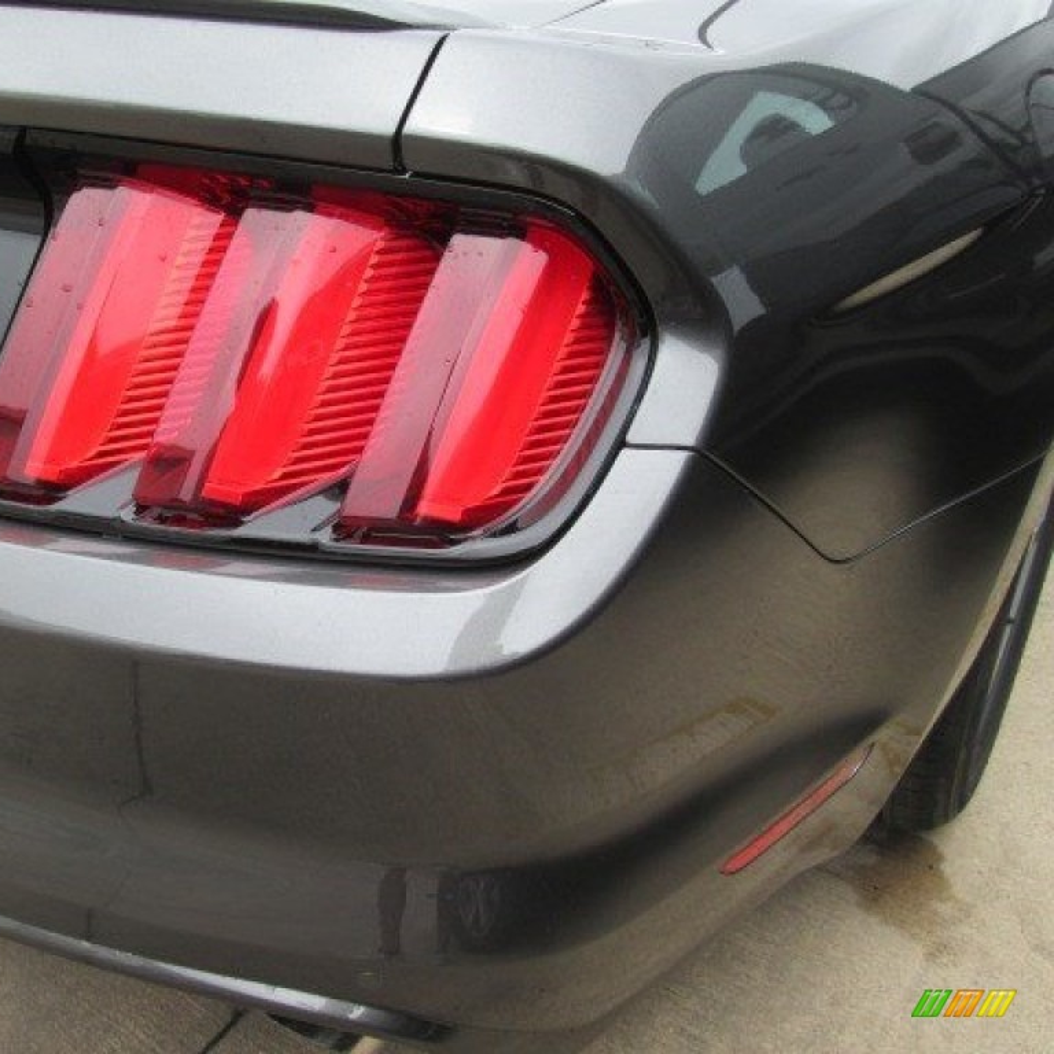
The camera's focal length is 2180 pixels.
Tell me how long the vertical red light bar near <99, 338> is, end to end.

0.7 ft

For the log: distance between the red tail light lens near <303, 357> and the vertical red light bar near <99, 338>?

0.4 ft

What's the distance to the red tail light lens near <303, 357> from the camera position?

4.2 ft

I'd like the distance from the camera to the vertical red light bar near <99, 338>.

4.3 ft

